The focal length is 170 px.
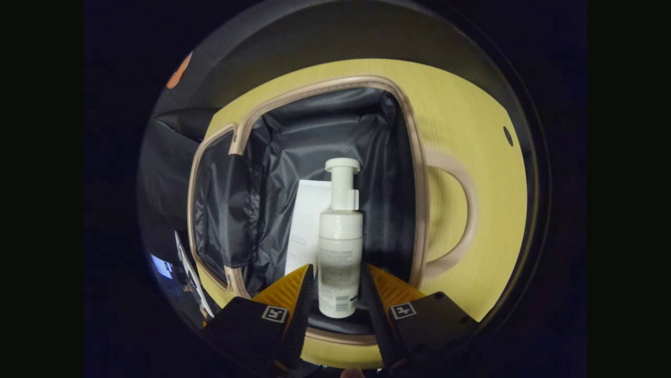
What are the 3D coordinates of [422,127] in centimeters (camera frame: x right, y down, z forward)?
(12.2, -11.9, 19.0)

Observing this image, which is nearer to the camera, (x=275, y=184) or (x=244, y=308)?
(x=244, y=308)

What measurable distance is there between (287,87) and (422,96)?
25.6cm

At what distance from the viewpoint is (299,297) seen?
92 mm

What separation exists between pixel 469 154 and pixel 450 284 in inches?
7.79

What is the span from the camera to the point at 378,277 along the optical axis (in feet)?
0.387

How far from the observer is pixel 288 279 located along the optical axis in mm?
115

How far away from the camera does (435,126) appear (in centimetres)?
18.4

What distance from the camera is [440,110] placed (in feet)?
0.593

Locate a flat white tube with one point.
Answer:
(306, 226)

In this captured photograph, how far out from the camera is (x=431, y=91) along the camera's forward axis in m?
0.185

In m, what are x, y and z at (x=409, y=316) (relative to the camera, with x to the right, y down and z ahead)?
(0.038, 0.063, 0.062)

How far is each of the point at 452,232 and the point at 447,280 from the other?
7.5 centimetres

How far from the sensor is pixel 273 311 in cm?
7.0

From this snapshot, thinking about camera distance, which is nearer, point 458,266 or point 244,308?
point 244,308

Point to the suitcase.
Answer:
(414, 174)

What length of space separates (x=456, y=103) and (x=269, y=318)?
0.349m

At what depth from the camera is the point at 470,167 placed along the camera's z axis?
16.5 cm

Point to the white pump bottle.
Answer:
(339, 236)

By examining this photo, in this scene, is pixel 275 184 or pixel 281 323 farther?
pixel 275 184
